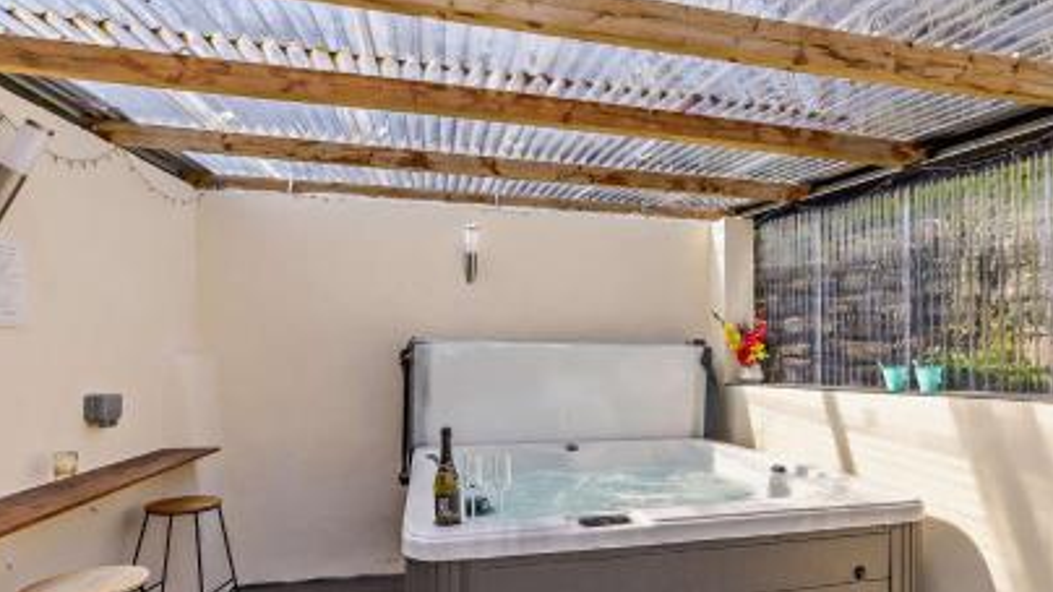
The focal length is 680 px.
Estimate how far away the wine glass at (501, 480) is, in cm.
363.2
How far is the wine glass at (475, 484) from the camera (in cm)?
353.7
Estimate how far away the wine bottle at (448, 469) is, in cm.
223.4
